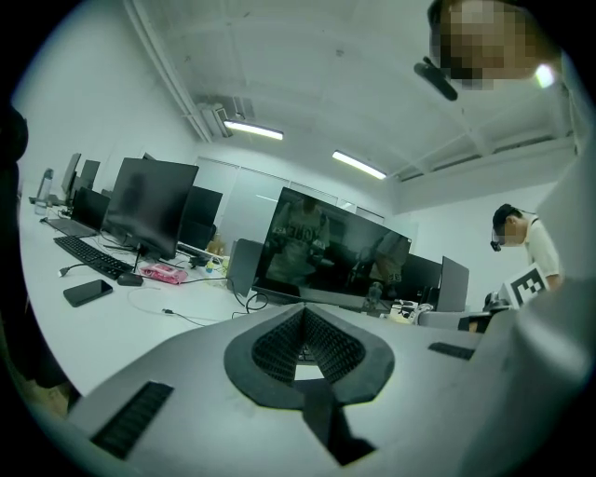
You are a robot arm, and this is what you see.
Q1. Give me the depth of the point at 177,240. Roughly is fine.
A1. 17 in

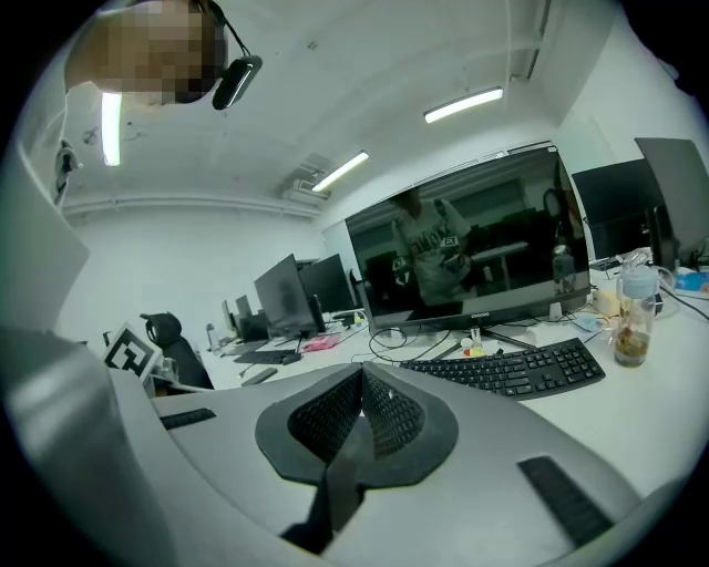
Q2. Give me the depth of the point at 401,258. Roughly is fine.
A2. 17 in

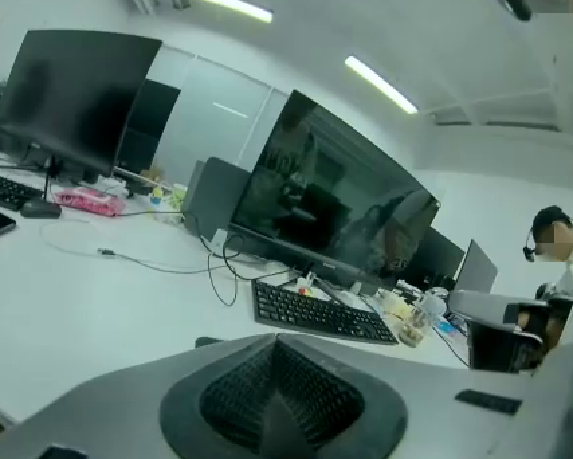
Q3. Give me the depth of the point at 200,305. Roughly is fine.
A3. 13 in

